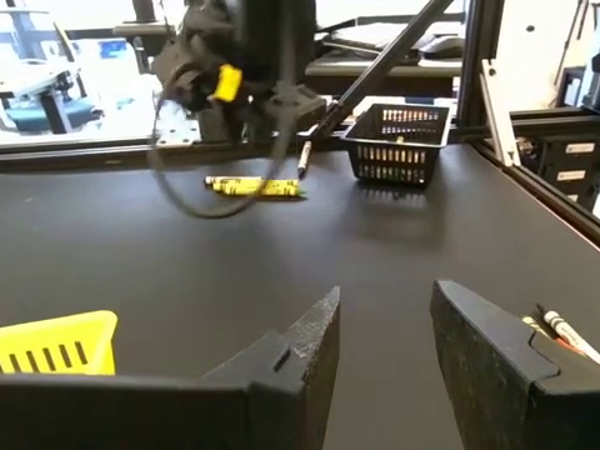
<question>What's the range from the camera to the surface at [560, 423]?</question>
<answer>4.7 centimetres.</answer>
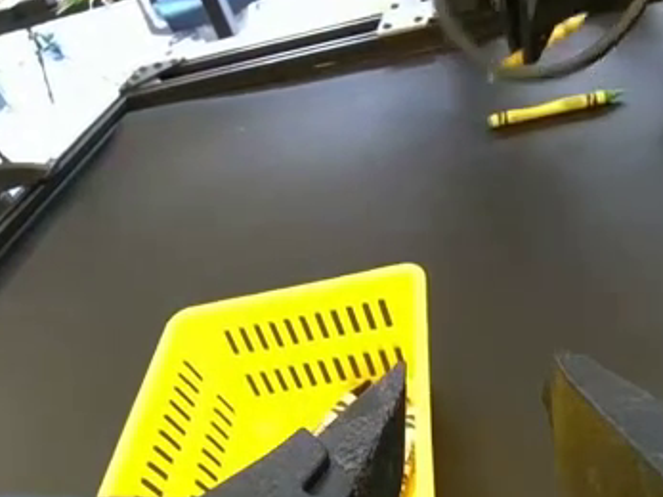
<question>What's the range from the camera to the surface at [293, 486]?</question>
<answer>6.2 centimetres.</answer>
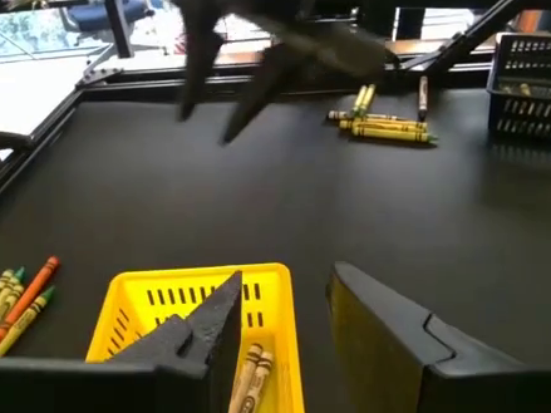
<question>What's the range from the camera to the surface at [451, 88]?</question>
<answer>54.6 centimetres.</answer>
